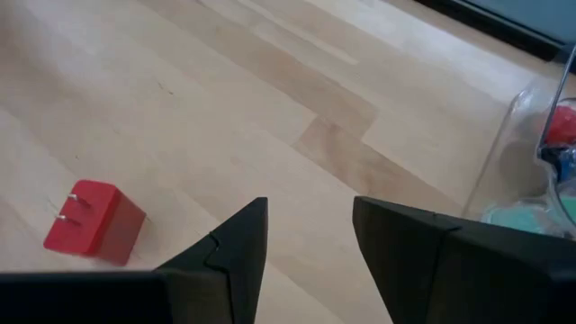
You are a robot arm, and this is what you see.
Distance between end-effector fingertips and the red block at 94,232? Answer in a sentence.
The separation between the fingertips and the red block at 94,232 measures 5.8 inches.
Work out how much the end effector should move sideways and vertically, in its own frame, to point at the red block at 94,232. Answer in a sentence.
To center the red block at 94,232 on the tool axis, the gripper moves 5.1 inches to the left and 1.9 inches down.
